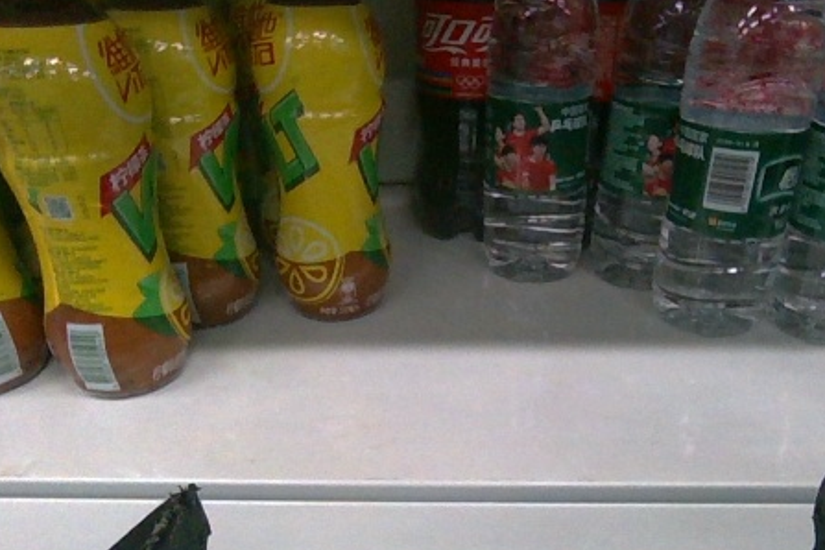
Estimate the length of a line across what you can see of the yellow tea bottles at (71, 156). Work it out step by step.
Actual size ≈ 6.1 cm
Opposite edges: (6, 176), (151, 133)
Size in the image = √((151 - 6)² + (176 - 133)²) = 151 px
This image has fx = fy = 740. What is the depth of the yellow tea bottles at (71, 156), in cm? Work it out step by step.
Depth = focal length · actual size / size in the image = 740 · 6.1 / 151 = 29.9 cm
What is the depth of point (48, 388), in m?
0.371
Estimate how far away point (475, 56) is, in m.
0.455
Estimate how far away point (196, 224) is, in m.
0.389
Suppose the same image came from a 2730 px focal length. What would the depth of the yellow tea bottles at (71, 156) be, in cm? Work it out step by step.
Depth = focal length · actual size / size in the image = 2730 · 6.1 / 151 = 110.3 cm
